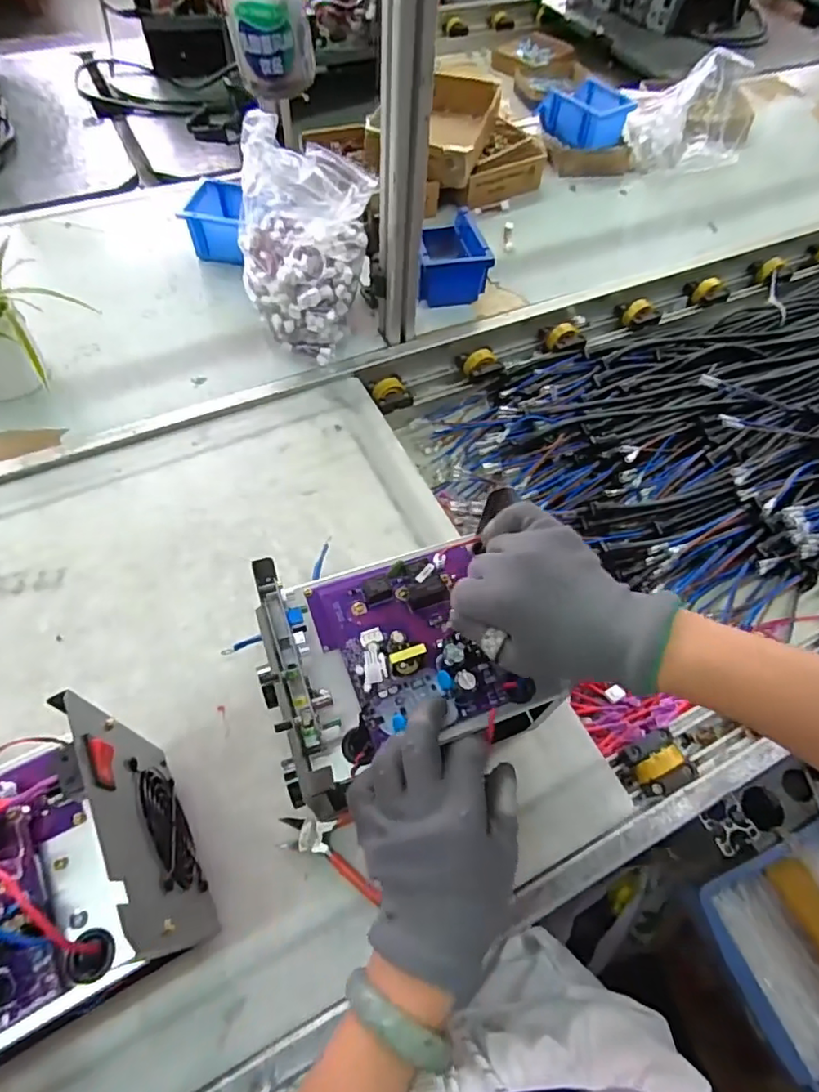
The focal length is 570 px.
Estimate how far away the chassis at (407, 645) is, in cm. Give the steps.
Edges: (286, 783), (560, 701)
True size ≈ 20.3 cm
Size in pixels = sqrt((560 - 286)^2 + (783 - 701)^2) = 286 px
Depth = focal length * true size / size in pixels = 570 * 20.3 / 286 = 40.5 cm
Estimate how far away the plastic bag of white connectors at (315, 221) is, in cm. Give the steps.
Edges: (251, 110), (323, 363)
True size ≈ 33.2 cm
Size in pixels = sqrt((323 - 251)^2 + (363 - 110)^2) = 263 px
Depth = focal length * true size / size in pixels = 570 * 33.2 / 263 = 72.0 cm
